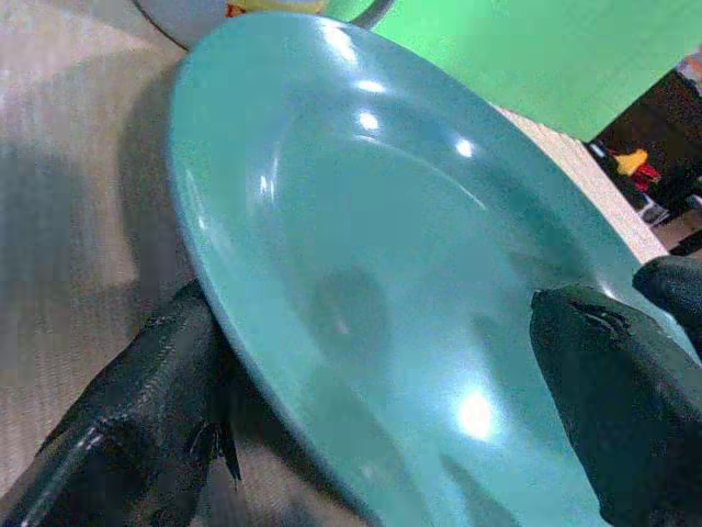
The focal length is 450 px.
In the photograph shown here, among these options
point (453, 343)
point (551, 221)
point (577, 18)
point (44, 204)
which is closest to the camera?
point (44, 204)

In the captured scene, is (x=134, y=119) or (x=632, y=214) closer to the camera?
(x=134, y=119)

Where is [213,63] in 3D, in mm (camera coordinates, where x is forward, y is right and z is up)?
(118, -38, 53)

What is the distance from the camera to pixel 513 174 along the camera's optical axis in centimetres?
23.5

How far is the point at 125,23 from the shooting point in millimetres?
179

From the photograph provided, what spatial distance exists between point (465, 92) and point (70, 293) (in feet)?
0.648

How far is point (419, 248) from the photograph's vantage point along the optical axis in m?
0.167

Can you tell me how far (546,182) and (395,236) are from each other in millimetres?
123

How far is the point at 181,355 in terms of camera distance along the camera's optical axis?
0.069 meters

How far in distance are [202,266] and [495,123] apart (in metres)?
0.199

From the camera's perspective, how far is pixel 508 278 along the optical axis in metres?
0.194

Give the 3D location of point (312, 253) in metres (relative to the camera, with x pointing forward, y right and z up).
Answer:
(0.130, -0.012, 0.003)

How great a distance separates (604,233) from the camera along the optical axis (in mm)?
237

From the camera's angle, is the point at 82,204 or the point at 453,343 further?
the point at 453,343

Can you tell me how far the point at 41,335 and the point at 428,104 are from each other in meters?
0.180

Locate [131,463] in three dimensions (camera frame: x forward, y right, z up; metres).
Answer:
(0.061, -0.031, -0.028)

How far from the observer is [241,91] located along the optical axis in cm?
12.5

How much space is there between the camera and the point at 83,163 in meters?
0.127

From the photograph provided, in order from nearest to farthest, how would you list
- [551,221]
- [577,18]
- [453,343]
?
[453,343] < [551,221] < [577,18]

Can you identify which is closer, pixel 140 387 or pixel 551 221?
pixel 140 387

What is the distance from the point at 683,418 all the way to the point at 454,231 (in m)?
0.136

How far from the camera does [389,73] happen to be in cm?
19.1

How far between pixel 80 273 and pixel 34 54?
88 mm
